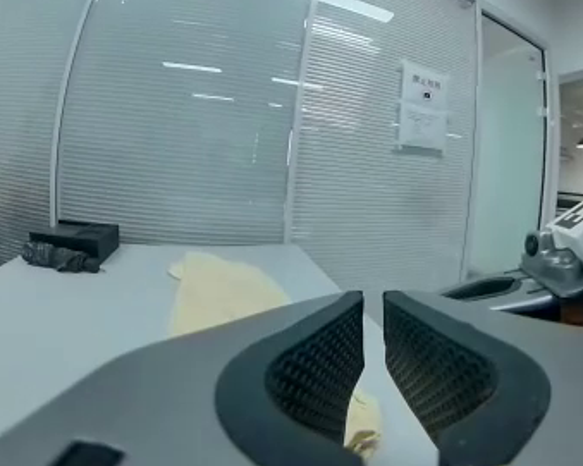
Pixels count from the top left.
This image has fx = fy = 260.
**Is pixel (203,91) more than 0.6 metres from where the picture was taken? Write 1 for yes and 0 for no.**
1

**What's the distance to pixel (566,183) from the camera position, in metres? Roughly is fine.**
around 2.47 metres

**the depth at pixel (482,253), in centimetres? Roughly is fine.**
around 149 centimetres

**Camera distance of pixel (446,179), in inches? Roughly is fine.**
around 50 inches

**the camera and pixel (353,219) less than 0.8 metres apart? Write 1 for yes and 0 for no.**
0

